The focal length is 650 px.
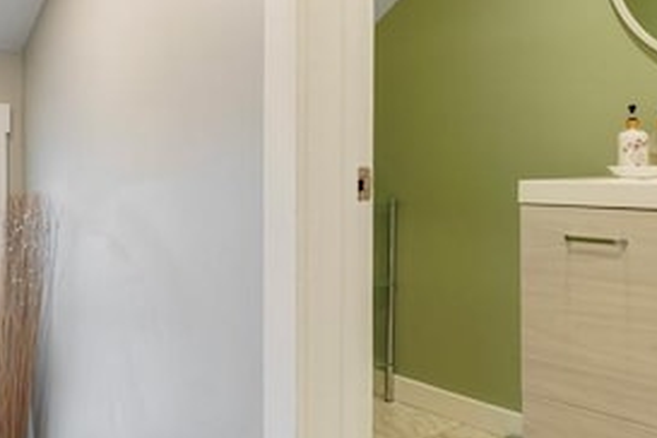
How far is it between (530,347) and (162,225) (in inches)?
41.8

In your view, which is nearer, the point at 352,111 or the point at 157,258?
the point at 352,111

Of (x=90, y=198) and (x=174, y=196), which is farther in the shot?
(x=90, y=198)

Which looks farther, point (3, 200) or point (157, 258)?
point (3, 200)

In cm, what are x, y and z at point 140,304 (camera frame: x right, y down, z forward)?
(-47, 21, 156)

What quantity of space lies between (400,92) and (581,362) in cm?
127

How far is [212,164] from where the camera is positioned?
1.30 metres

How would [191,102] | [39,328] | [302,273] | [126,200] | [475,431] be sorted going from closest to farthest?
[302,273], [191,102], [126,200], [39,328], [475,431]

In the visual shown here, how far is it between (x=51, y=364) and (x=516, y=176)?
5.51 feet

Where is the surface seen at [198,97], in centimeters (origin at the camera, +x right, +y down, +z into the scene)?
(-28, -26, 132)

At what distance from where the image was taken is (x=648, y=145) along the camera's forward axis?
2022mm

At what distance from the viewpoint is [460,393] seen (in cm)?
253

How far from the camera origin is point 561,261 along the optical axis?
183cm

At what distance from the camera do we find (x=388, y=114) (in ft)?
8.90

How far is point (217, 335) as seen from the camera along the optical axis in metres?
1.32

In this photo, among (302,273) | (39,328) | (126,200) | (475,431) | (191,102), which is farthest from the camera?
(475,431)

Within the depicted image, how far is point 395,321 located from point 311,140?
1774 mm

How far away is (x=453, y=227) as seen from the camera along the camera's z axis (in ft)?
8.25

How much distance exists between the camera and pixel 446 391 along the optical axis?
2.57m

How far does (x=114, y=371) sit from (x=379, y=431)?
1123mm

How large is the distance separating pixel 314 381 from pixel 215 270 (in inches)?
12.9

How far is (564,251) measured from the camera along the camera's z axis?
183cm

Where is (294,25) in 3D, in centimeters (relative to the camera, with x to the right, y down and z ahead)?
(-6, -32, 106)
